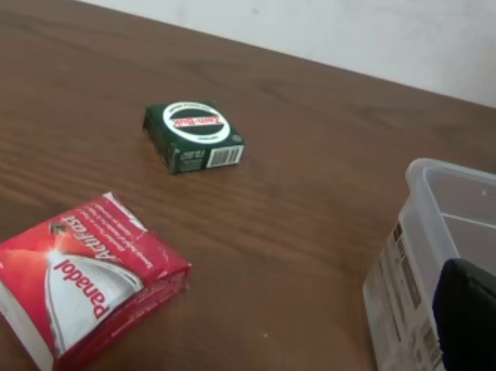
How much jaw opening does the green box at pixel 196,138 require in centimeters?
6.7 centimeters
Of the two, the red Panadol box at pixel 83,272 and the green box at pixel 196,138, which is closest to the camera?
the red Panadol box
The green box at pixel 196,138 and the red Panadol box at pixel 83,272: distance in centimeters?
15.8 centimeters
